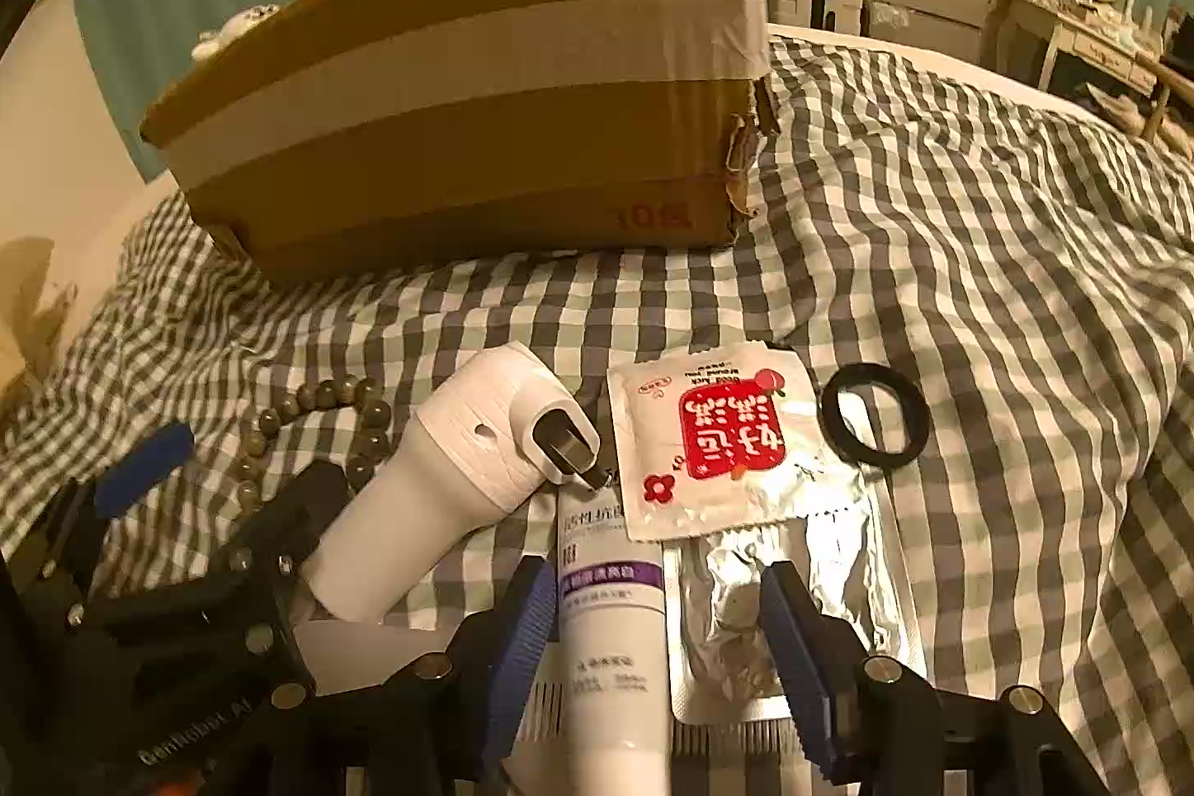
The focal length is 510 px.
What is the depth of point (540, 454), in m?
0.145
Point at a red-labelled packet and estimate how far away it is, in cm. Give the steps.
Location: (720, 441)
Edges: (618, 456), (818, 421)
Size in pixels = sqrt((818 - 618)^2 + (456 - 421)^2) = 203 px
Actual size ≈ 6.2 cm
Depth = focal length * actual size / size in pixels = 510 * 6.2 / 203 = 15.6 cm
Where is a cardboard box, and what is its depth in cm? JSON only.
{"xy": [601, 135], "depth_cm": 14.5}
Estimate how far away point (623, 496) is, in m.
0.146
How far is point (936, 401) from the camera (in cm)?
15.6
